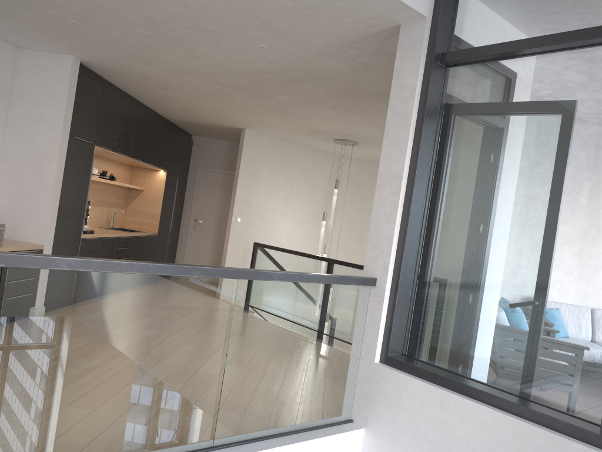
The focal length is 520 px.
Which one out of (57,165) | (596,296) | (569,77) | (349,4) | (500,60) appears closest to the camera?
(596,296)

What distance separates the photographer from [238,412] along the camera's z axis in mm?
2637

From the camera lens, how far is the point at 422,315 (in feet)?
10.3

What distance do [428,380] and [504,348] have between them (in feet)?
1.49

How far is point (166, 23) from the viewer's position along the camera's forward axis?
12.9ft

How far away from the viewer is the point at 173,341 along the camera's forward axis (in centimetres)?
235

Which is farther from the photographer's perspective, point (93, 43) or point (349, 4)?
point (93, 43)

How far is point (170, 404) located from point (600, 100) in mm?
2483

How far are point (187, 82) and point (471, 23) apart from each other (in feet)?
11.3

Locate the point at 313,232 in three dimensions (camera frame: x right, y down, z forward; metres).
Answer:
(0.23, 0.12, 9.38)

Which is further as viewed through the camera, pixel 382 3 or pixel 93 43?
pixel 93 43

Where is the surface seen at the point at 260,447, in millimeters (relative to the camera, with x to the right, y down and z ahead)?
(-206, 1132, 2666)

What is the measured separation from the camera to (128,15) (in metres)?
3.89

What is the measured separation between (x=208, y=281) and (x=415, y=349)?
4.61ft

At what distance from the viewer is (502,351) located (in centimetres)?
273

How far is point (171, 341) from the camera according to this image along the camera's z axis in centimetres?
235

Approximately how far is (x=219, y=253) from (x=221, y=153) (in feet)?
6.19

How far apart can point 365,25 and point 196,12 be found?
3.89ft

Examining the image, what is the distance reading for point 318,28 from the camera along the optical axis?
3.57m

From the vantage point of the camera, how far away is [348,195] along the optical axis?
9686 millimetres

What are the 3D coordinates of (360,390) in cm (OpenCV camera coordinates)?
(37, 101, 320)

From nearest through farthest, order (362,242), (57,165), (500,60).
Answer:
(500,60) → (57,165) → (362,242)
